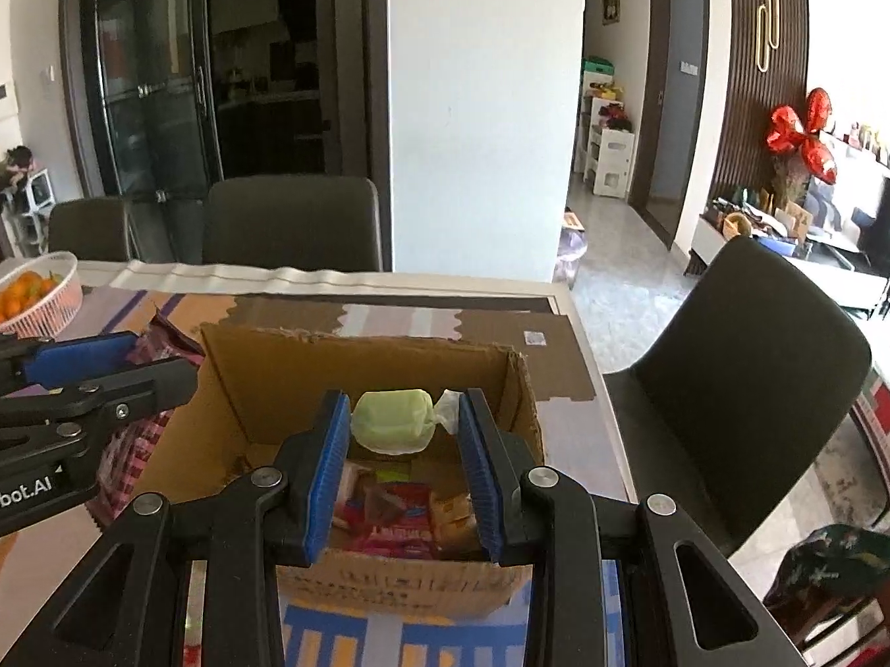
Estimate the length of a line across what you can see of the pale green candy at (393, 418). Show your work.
True size ≈ 2.0 cm
Edges: (392, 390), (395, 455)
Size in pixels = √((395 − 392)² + (455 − 390)²) = 65 px
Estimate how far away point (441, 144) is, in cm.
123.0
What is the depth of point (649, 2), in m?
2.125
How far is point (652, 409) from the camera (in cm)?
65.0
